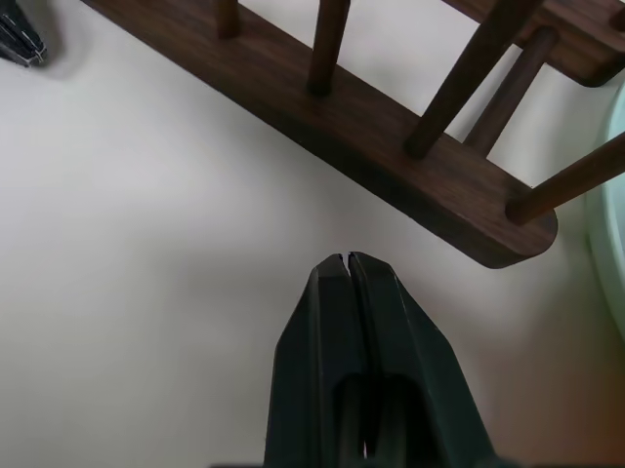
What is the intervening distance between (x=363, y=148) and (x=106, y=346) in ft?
0.328

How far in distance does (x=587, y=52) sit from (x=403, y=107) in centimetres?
9.4

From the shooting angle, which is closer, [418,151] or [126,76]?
[418,151]

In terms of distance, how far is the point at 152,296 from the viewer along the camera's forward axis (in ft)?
0.397

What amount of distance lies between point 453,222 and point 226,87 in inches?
3.52

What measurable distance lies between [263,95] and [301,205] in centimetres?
3.8

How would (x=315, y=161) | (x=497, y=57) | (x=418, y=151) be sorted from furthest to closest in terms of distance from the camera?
(x=315, y=161) → (x=418, y=151) → (x=497, y=57)

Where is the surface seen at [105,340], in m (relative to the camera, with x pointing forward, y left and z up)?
(0.117, 0.062, -0.033)

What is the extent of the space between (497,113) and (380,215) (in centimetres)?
5.6

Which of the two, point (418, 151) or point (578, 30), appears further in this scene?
point (578, 30)

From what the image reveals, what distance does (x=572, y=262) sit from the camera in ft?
0.456

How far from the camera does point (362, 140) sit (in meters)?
0.121

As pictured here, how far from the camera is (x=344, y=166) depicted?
0.134m

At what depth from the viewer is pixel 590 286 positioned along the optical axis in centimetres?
13.7

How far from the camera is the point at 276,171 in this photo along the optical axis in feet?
0.450

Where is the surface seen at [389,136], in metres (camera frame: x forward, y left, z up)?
(0.122, -0.026, 0.031)

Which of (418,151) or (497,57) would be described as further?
(418,151)

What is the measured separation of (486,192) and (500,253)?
0.020m

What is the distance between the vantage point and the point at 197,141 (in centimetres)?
13.7

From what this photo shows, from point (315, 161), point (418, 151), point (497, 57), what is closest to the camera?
point (497, 57)

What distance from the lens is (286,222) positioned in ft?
0.433

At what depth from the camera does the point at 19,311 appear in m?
0.117

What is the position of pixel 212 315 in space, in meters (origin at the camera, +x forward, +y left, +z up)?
(0.120, 0.030, -0.026)
